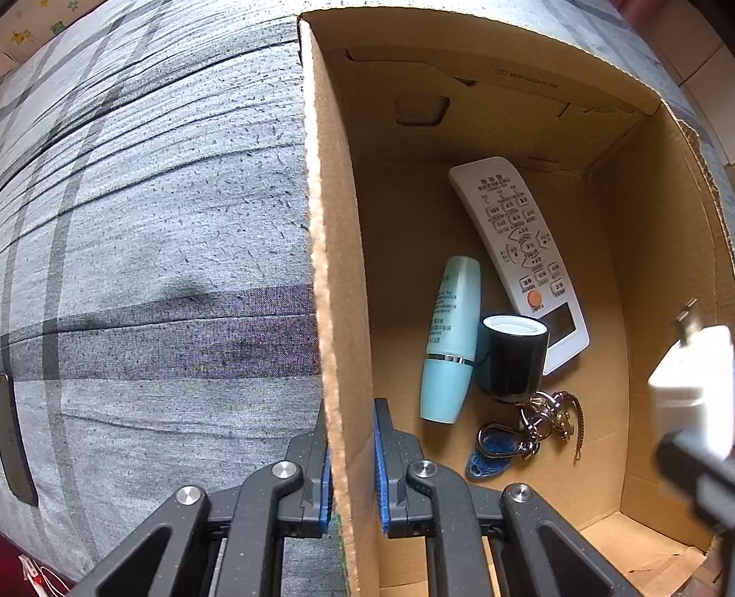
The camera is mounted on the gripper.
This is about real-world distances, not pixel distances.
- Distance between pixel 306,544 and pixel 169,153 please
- ~30.4 cm
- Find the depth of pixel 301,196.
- ~19.1 cm
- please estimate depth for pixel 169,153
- ~20.1 cm
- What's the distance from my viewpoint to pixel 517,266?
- ~16.4 cm
